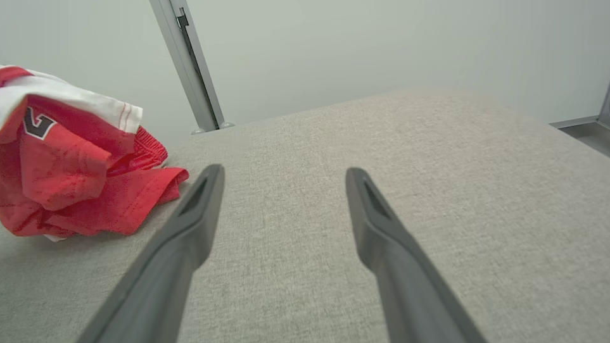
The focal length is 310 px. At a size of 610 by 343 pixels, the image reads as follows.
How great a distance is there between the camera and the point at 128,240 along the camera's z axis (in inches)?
9.85

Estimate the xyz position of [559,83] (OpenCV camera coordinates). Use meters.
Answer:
(0.617, -0.213, 0.753)

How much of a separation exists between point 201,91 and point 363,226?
2.177 feet

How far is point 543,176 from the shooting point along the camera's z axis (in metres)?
0.249

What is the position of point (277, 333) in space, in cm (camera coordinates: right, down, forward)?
(-1.6, 9.2, 17.8)

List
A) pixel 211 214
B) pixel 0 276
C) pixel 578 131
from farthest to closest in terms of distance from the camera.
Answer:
1. pixel 578 131
2. pixel 0 276
3. pixel 211 214

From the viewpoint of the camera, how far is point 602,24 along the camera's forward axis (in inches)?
26.89

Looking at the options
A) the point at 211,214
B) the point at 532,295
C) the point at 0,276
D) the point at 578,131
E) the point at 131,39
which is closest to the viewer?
the point at 211,214

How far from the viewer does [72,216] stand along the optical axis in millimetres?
238

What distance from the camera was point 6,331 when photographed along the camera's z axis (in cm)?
19.6

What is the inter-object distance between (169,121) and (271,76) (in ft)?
0.841

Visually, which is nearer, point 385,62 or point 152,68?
point 152,68

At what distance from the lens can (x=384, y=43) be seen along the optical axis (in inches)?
25.67

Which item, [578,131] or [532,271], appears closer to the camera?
[532,271]

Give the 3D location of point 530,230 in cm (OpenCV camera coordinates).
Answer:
(14.9, 3.9, 21.0)

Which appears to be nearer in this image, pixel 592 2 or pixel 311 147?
pixel 311 147

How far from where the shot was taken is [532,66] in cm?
72.1

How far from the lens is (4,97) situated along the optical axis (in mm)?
184

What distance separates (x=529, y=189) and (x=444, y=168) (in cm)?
6.1

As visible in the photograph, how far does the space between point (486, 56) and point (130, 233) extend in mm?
773

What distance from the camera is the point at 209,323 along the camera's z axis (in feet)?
0.614

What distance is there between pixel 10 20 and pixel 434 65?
871 mm

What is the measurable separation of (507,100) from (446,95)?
1.580 feet
